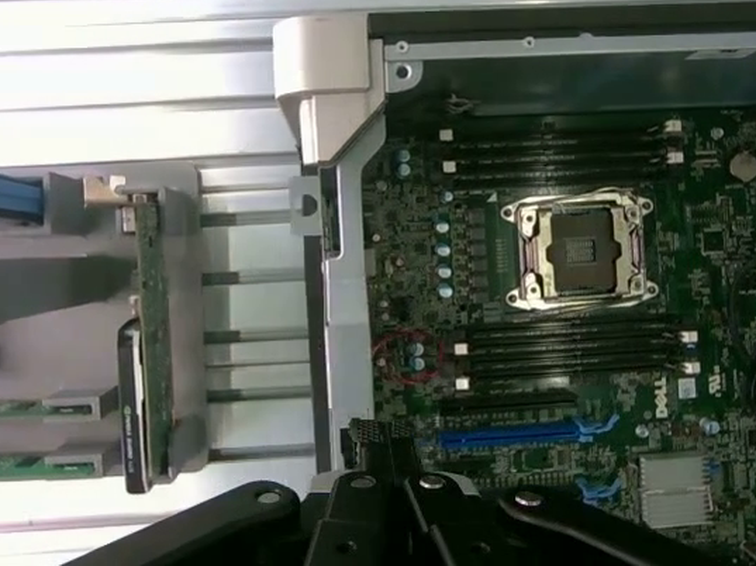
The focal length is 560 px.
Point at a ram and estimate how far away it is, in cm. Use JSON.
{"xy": [10, 411], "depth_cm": 34.7}
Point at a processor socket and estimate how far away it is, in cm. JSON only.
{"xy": [580, 251], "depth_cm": 36.4}
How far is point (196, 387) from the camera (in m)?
0.371
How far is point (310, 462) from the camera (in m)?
0.378
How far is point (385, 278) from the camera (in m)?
0.363
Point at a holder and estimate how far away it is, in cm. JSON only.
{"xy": [7, 299], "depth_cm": 24.9}
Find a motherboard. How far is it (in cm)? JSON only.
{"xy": [470, 313], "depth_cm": 36.3}
